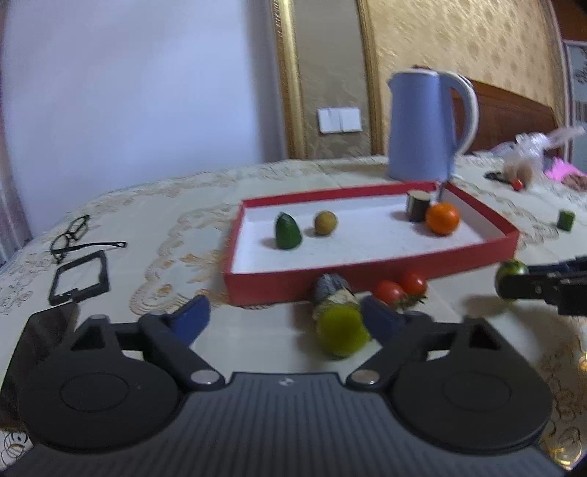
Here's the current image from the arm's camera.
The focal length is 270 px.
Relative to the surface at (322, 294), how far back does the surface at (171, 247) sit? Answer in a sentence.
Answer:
The surface at (171, 247) is farther by 15.1 centimeters.
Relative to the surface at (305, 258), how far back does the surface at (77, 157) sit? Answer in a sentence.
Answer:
The surface at (77, 157) is farther by 53.1 centimeters.
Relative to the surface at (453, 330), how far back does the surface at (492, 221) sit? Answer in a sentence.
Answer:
The surface at (492, 221) is farther by 19.6 centimeters.
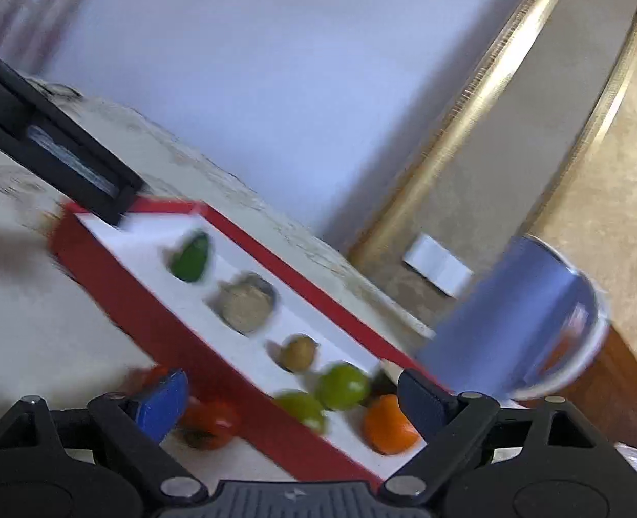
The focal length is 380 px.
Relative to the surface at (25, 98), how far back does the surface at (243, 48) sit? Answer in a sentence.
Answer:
The surface at (243, 48) is farther by 88.3 centimeters.
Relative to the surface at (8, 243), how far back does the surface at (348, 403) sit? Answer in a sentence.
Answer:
The surface at (348, 403) is farther by 7.7 centimeters.
